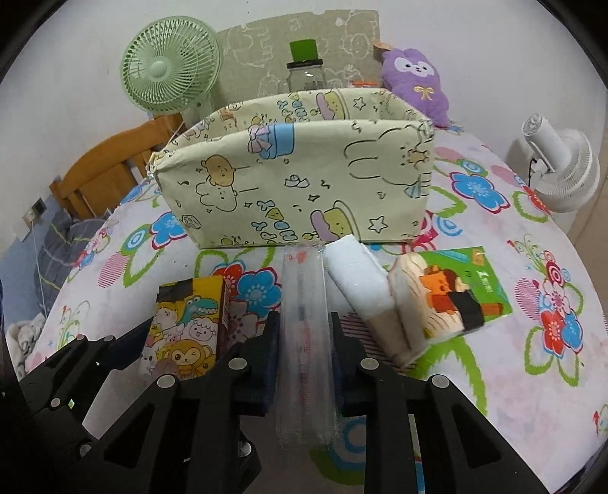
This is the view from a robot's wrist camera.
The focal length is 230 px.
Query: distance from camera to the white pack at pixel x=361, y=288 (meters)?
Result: 0.14
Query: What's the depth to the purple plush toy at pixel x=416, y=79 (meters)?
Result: 0.32
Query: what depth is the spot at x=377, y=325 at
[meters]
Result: 0.12
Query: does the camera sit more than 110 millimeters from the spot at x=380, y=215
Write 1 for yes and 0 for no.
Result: 1
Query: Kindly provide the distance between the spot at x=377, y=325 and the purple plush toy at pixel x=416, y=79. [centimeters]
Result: 48
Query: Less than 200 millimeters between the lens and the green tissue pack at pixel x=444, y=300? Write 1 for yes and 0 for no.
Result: 1
